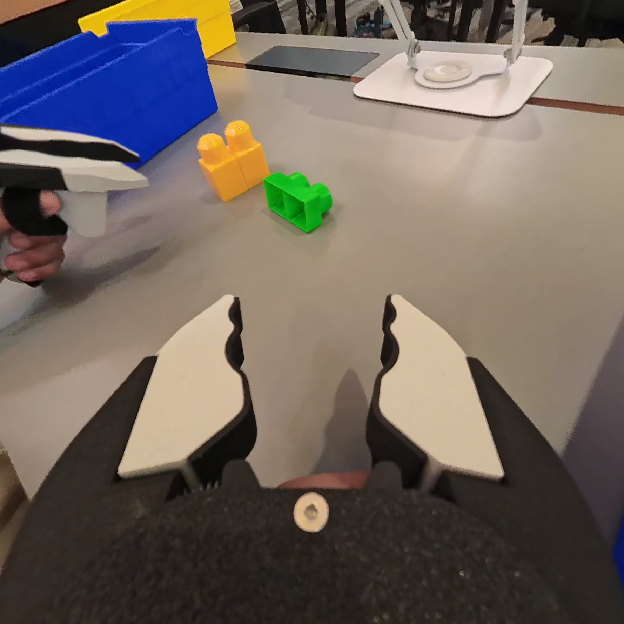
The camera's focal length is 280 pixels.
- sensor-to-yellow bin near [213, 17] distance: 60 centimetres
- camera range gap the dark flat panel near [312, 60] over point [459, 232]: 29 centimetres
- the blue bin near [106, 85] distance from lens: 33 centimetres
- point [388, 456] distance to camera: 7 centimetres
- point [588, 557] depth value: 5 centimetres
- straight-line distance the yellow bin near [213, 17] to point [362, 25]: 287 centimetres
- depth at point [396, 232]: 26 centimetres
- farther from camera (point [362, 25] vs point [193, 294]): point [362, 25]
